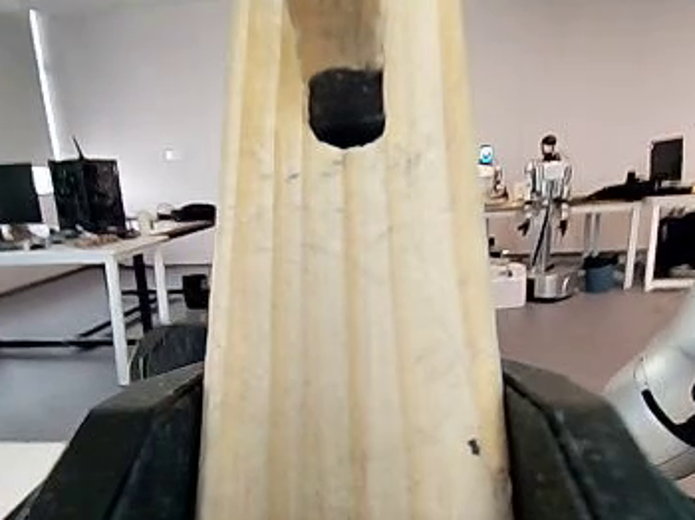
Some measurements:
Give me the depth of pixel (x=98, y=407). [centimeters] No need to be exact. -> 7 cm
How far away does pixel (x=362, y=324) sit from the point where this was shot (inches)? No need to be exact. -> 3 in
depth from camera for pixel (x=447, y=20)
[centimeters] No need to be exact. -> 10 cm
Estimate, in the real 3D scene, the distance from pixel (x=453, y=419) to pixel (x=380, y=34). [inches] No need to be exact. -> 2 in
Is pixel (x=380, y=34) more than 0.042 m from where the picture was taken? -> yes
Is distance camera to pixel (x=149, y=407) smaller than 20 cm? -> yes
